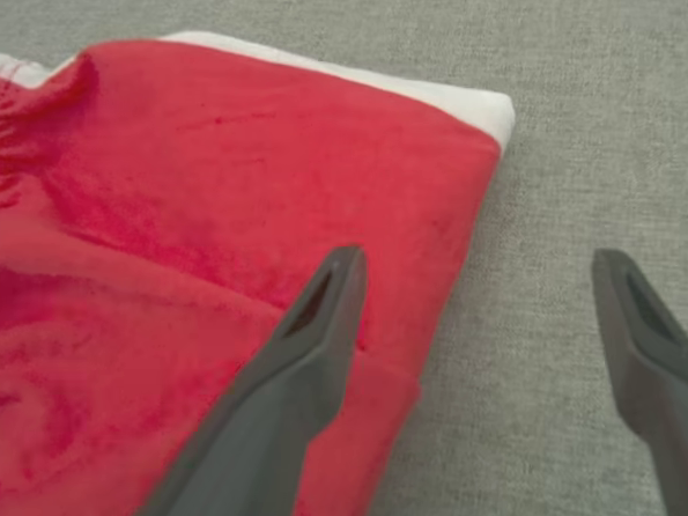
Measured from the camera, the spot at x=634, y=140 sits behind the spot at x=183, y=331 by 2.2 cm.
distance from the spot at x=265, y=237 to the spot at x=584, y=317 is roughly 8.0 cm
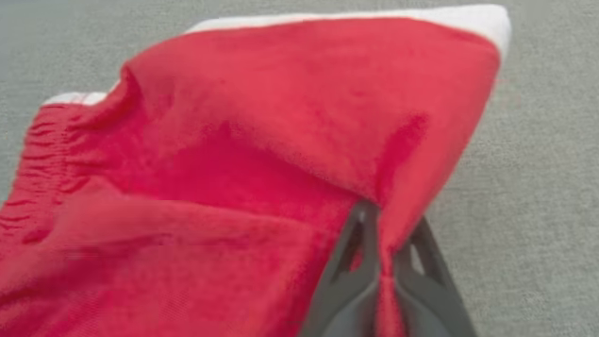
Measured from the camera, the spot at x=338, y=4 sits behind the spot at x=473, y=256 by 11.0 cm.
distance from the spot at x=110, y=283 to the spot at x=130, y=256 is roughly 0.9 cm
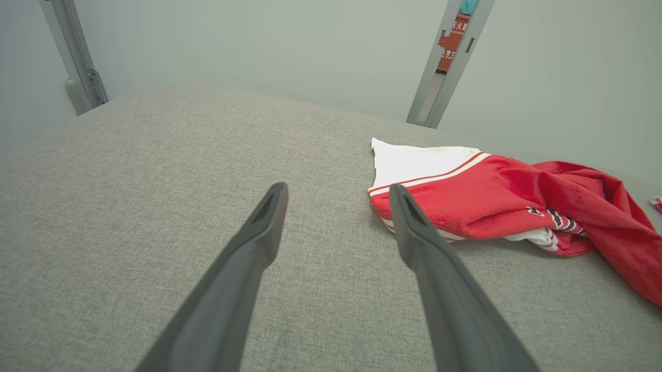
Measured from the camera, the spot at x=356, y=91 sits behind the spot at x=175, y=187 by 48.3 cm.
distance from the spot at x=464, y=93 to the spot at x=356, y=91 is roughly 29.7 cm
